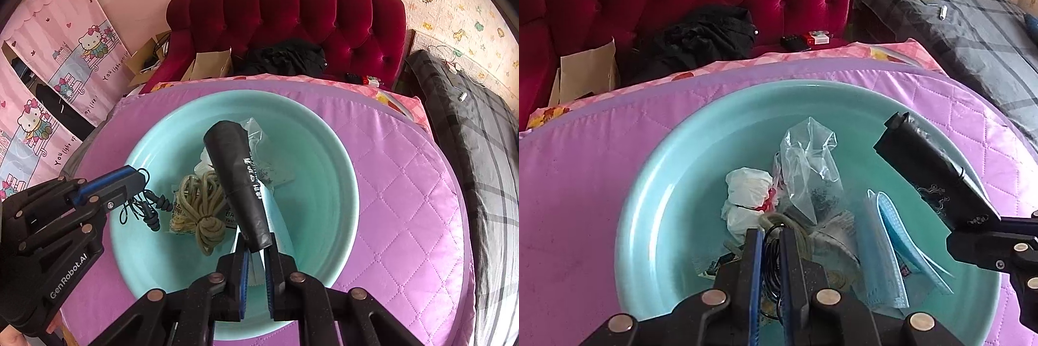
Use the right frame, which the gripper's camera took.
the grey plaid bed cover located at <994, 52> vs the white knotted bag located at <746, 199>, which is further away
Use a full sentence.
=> Comparing the white knotted bag located at <746, 199> and the grey plaid bed cover located at <994, 52>, the more distant object is the grey plaid bed cover.
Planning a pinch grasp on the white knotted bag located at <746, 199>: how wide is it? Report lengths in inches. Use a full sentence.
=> The real width of the white knotted bag located at <746, 199> is roughly 1.3 inches.
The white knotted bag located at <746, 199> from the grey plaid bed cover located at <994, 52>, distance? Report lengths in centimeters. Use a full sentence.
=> The white knotted bag located at <746, 199> and the grey plaid bed cover located at <994, 52> are 119.8 centimeters apart.
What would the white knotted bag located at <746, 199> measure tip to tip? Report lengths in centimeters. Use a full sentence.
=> The maximum extent of the white knotted bag located at <746, 199> is roughly 6.2 centimeters.
